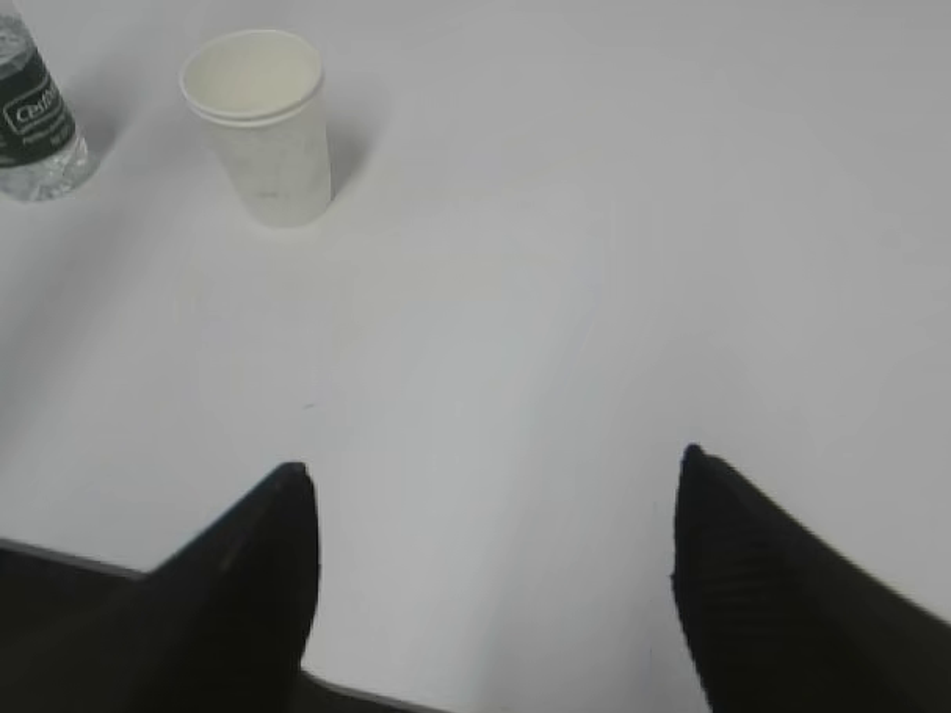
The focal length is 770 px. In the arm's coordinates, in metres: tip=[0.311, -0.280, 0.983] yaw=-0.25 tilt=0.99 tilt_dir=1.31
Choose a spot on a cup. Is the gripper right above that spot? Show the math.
Cup: pixel (260, 126)
Where the gripper would land: (475, 711)
Offset right in the picture ≈ -0.111 m
Offset up in the picture ≈ 0.262 m
Picture right, in the arm's axes = (cos(yaw), sin(yaw)) = (cos(-0.25), sin(-0.25)) = (0.969, -0.247)
Picture up, in the arm's axes = (-sin(yaw), cos(yaw)) = (0.247, 0.969)
Move = offset right × picture right + offset up × picture up = -0.111 × (0.969, -0.247) + 0.262 × (0.247, 0.969) = (-0.043, 0.281) m
Target = tip + move = (0.311, -0.280) + (-0.043, 0.281) = (0.268, 0.001) m
Length of the move = √((-0.043)² + 0.281²) = 0.284 m
Lined up (within 0.02 m)? 0.284 ≥ 0.02, so no
